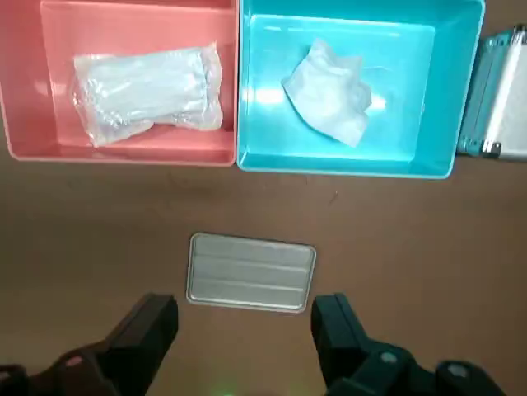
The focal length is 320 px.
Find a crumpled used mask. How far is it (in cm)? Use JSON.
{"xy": [329, 91], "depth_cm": 50.7}
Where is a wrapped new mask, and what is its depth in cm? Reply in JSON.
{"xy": [147, 92], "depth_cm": 48.6}
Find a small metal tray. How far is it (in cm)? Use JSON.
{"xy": [251, 272], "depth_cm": 61.5}
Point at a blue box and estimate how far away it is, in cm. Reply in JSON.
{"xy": [458, 100], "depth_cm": 45.4}
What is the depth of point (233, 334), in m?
0.653
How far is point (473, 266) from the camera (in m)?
0.627
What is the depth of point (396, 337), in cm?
66.8
